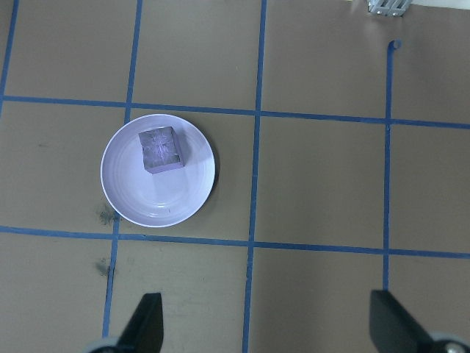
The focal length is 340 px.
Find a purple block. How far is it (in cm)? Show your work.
Position in the image: (160, 149)
Opposite edges: (156, 129), (164, 171)
Apparent size = √((164 - 156)² + (171 - 129)²) = 43 px
Actual size ≈ 7.2 cm
Distance = focal length · actual size / apparent size = 340 · 7.2 / 43 = 56.9 cm
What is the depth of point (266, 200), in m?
0.61
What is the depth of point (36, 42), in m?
0.65
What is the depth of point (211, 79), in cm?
64.2
